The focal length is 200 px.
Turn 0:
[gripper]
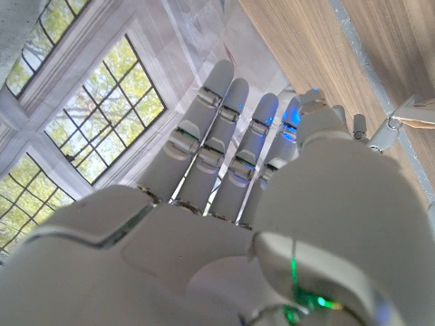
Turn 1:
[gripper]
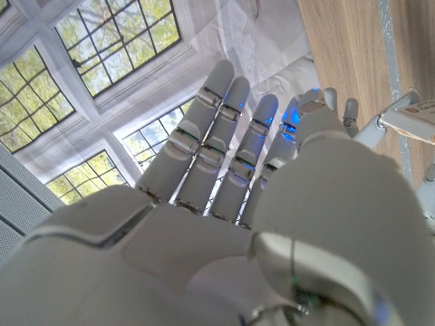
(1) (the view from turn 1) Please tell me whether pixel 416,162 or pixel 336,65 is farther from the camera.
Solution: pixel 336,65
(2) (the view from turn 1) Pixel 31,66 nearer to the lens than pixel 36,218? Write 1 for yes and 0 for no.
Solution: 1
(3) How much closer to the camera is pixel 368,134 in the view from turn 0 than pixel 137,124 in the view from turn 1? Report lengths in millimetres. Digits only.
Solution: 197
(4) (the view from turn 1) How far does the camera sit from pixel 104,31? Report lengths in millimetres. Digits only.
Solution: 499
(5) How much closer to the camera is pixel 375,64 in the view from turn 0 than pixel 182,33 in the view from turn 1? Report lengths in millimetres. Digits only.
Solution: 230
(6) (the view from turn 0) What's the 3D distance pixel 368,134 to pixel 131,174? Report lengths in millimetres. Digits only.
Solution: 544
